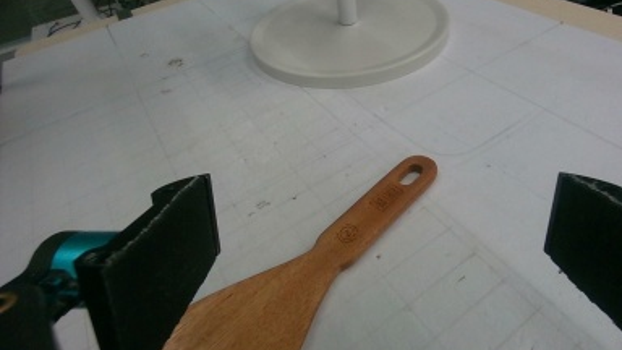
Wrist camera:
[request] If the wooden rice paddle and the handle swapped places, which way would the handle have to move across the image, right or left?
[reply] left
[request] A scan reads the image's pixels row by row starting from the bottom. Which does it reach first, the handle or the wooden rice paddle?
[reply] the wooden rice paddle
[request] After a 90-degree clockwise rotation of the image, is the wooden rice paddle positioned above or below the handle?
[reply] above
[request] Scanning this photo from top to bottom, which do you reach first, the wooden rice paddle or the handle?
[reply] the handle
